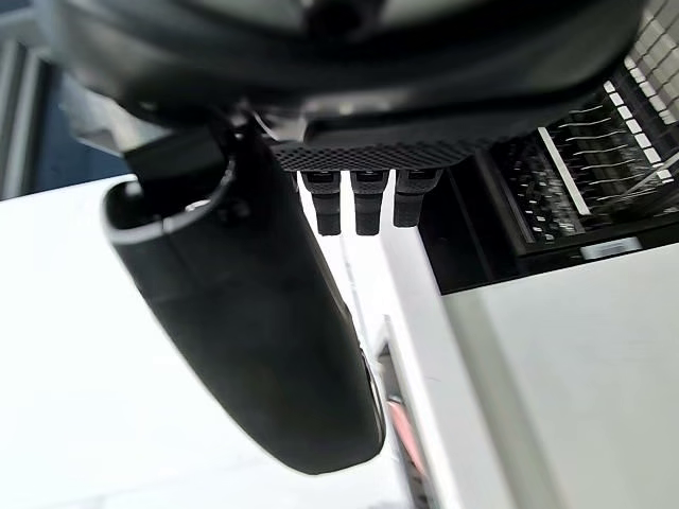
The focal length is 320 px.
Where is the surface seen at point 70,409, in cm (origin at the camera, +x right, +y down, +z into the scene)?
(-68.1, 37.6, 78.9)

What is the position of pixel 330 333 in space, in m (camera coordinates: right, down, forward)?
(-0.003, 0.016, 0.067)

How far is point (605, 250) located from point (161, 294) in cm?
44.6

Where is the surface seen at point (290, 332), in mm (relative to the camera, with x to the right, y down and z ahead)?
(-10, 14, 61)

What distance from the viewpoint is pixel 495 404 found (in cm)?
30.5

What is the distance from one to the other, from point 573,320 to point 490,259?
10.1cm

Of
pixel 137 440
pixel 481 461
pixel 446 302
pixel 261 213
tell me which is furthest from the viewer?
pixel 137 440

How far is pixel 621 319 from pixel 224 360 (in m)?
0.412

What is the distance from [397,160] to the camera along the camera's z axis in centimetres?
7.9

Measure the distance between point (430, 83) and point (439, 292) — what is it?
292 mm

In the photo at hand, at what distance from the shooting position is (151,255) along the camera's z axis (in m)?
0.049

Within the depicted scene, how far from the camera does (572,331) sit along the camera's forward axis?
1.069ft

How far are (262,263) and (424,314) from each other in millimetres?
272

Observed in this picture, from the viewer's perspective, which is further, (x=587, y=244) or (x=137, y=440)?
(x=137, y=440)

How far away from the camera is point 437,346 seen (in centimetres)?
29.6

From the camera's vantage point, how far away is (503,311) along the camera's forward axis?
33.4 cm

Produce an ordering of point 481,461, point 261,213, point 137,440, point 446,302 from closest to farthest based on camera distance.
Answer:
point 261,213 → point 481,461 → point 446,302 → point 137,440

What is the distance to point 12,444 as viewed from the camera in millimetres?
763

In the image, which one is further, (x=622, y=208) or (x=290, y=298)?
(x=622, y=208)

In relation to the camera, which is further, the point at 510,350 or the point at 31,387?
the point at 31,387

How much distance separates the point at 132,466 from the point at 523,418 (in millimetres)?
881

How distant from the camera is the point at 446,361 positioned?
29.2 cm

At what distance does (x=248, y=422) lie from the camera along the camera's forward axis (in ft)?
0.231
